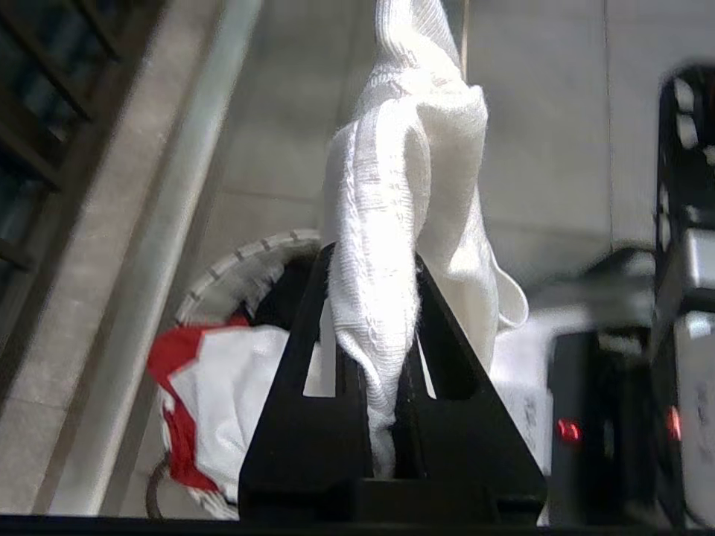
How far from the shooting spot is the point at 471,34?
1.225 meters

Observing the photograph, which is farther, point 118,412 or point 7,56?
point 118,412

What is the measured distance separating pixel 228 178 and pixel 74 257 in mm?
435

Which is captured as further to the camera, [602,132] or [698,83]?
[602,132]

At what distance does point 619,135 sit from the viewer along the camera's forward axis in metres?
1.103

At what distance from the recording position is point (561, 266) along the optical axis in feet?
3.252

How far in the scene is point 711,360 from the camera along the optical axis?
1.399 feet

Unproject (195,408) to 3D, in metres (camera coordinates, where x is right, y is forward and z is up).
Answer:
(-0.179, 0.519, -0.155)

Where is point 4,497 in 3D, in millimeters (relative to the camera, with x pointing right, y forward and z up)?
(-456, 586, -298)

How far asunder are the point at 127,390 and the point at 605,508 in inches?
29.36

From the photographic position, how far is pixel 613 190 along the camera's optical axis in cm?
105.0

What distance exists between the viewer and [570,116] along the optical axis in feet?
3.699

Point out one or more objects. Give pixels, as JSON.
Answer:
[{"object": "cloth", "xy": [380, 298]}]

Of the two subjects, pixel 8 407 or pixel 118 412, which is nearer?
pixel 8 407

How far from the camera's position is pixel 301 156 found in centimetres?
109.3

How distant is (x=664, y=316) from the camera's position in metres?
0.494

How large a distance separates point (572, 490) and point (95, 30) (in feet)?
3.070

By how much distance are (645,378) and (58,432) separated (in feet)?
2.376
